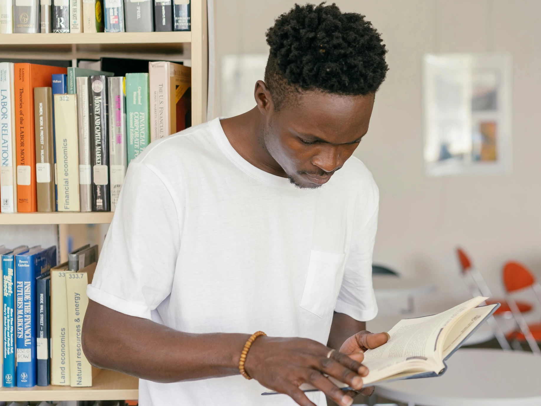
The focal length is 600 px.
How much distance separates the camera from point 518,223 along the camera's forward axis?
516 cm

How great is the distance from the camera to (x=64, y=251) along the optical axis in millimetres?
1696

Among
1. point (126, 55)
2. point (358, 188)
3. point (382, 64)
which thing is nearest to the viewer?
point (382, 64)

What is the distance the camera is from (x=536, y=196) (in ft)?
16.9

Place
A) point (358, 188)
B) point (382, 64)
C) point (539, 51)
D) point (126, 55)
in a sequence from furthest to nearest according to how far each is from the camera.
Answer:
1. point (539, 51)
2. point (126, 55)
3. point (358, 188)
4. point (382, 64)

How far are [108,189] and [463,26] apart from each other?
4.43 metres

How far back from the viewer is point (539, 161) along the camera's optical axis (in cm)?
512

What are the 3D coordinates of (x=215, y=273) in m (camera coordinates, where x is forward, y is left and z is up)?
(1.17, 0.11, -0.14)

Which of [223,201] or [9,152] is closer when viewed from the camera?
[223,201]

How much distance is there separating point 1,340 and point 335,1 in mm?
4304

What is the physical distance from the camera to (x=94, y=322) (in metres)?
1.06

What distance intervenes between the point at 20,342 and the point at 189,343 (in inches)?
26.2

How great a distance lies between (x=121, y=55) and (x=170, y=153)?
1.85 feet

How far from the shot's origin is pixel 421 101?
16.8 ft

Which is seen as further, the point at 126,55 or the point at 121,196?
the point at 126,55

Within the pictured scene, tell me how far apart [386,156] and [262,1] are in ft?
5.59

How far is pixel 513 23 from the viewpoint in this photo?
5.06 metres

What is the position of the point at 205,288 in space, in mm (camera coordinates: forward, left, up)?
(1167, 127, -166)

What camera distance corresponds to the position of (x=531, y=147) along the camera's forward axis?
5.12 metres

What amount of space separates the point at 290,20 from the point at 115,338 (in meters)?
0.64

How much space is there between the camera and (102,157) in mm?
1423

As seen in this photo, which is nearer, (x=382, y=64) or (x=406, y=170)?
(x=382, y=64)

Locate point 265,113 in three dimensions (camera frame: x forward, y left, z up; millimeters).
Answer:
(1135, 10, 171)
